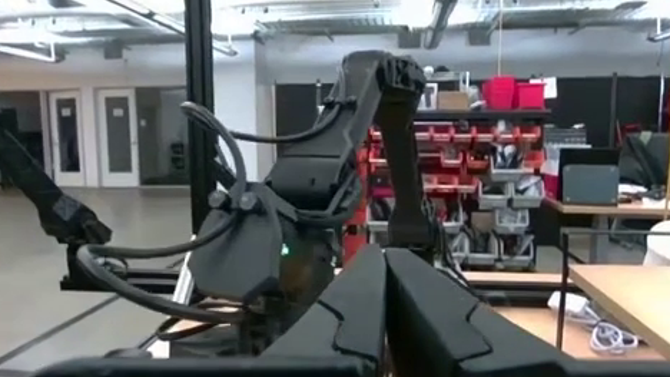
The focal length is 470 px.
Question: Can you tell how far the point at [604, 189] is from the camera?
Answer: Roughly 206.4 centimeters

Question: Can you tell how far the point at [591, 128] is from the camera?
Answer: Roughly 389.3 centimeters

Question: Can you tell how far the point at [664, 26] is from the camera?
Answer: Roughly 403.1 centimeters

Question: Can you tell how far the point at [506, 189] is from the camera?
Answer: Roughly 216.0 centimeters

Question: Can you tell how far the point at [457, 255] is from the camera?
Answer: Roughly 225.7 centimeters

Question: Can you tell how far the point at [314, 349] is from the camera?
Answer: Roughly 6.0 centimeters

